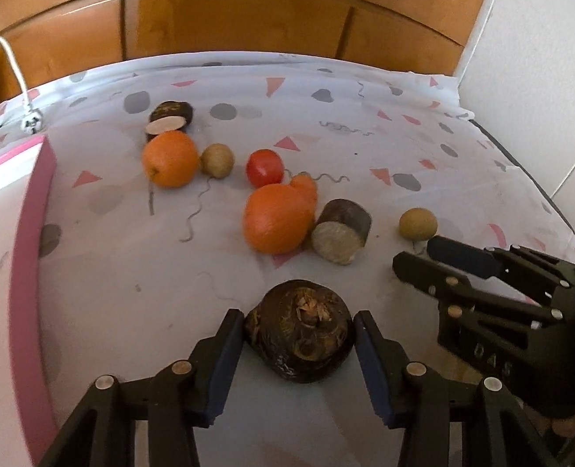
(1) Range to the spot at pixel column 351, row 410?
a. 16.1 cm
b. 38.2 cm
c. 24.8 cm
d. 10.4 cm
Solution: d
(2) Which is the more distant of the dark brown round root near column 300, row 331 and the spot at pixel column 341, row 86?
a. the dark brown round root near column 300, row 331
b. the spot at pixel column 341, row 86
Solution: b
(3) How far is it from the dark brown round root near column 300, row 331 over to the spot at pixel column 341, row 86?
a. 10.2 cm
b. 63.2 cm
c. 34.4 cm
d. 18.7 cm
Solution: c
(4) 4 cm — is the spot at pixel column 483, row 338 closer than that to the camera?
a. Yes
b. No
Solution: b
